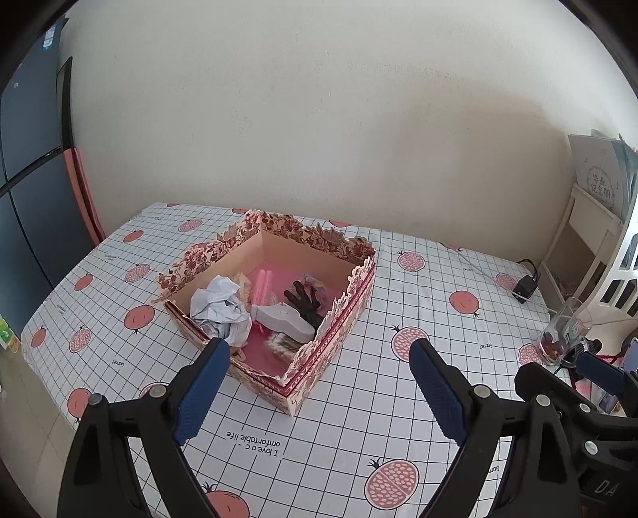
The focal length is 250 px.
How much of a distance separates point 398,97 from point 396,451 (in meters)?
0.620

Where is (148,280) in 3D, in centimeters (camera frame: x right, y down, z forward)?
(-35.2, 1.8, 42.1)

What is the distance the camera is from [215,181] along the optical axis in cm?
60.5

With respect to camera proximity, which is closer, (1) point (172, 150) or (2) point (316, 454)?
(2) point (316, 454)

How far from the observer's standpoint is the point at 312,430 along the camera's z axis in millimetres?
247

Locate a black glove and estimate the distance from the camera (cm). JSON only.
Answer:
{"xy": [305, 303], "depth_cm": 35.6}

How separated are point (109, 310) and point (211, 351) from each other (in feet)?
1.487

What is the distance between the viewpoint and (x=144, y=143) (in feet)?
1.738

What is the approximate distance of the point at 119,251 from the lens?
49.3 cm

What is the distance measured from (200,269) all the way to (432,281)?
1.403ft

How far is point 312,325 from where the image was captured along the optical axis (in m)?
0.318

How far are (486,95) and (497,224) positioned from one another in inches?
14.05

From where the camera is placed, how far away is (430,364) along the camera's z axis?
8.3 centimetres

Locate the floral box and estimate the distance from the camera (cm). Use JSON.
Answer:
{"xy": [319, 355], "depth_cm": 24.4}

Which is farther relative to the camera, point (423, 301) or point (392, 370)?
point (423, 301)

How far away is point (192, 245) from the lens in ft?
1.697

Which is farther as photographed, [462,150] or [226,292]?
[462,150]

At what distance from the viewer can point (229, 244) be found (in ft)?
1.221

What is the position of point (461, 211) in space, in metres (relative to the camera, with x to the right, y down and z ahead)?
(0.375, -0.157, 0.550)
